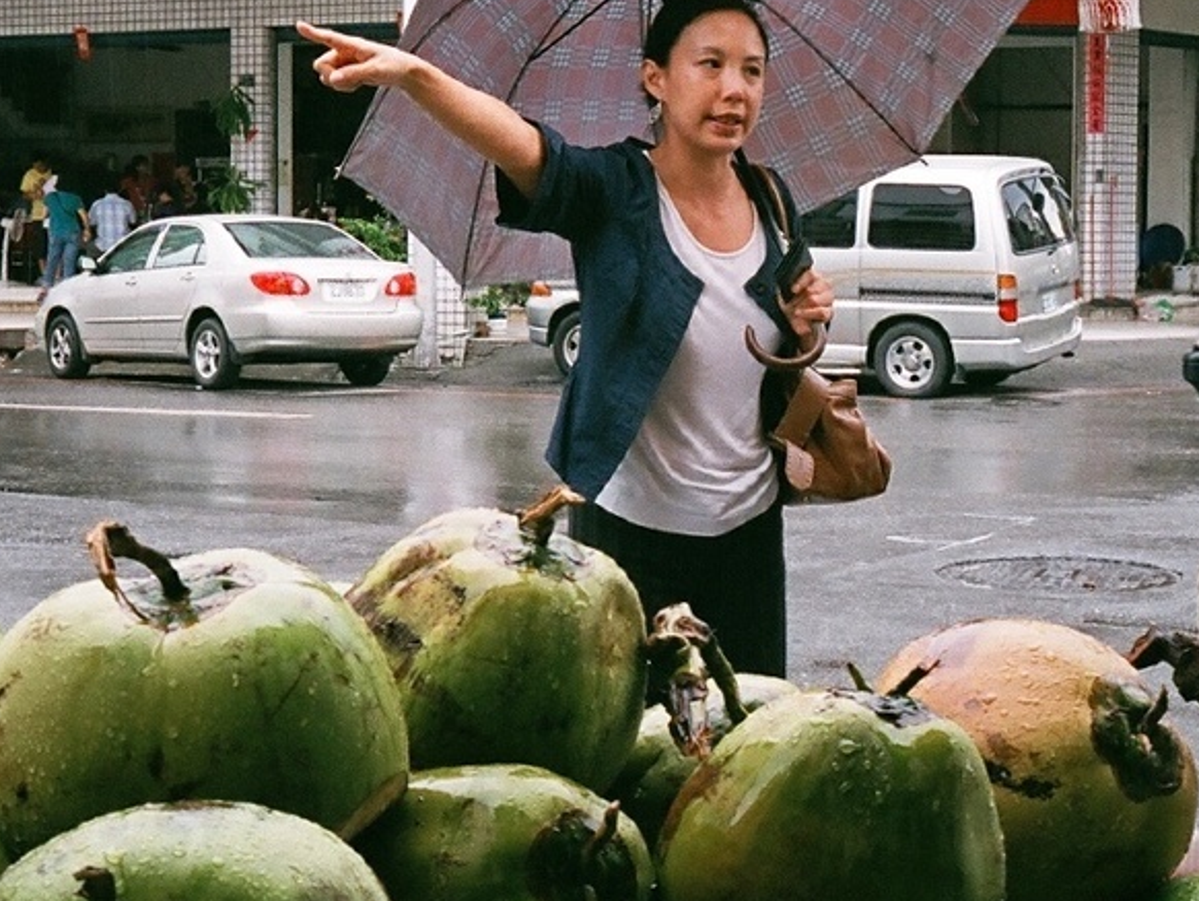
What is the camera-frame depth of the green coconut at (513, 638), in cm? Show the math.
Edge pixels: (562, 488), (564, 776)
Real size across the view ≈ 22.3 cm
Apparent size = √((564 − 562)² + (776 − 488)²) = 288 px
Focal length ≈ 2300 px
Distance from the camera = focal length × real size ÷ apparent size = 2300 × 22.3 ÷ 288 = 178.1 cm
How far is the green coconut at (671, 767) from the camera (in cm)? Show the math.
Edge pixels: (794, 684), (645, 837)
Real size across the view ≈ 17.6 cm
Apparent size = √((794 − 645)² + (837 − 684)²) = 214 px
Distance from the camera = focal length × real size ÷ apparent size = 2300 × 17.6 ÷ 214 = 189.2 cm
